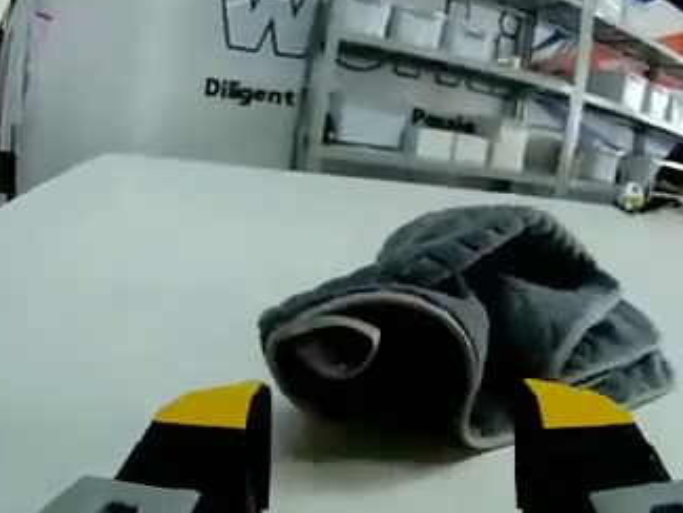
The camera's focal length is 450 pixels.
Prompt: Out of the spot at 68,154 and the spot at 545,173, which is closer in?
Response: the spot at 68,154

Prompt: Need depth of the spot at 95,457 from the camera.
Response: 0.17 metres

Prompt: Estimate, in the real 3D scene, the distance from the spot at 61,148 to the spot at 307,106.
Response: 1.47 metres

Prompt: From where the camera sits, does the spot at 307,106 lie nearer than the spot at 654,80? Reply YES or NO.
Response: YES

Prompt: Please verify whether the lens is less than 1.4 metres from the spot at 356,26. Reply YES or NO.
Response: NO

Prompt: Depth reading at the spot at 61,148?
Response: 2.12 metres

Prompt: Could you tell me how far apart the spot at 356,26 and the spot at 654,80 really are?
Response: 3.05 metres

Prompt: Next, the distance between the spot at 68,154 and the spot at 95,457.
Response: 2.53 metres

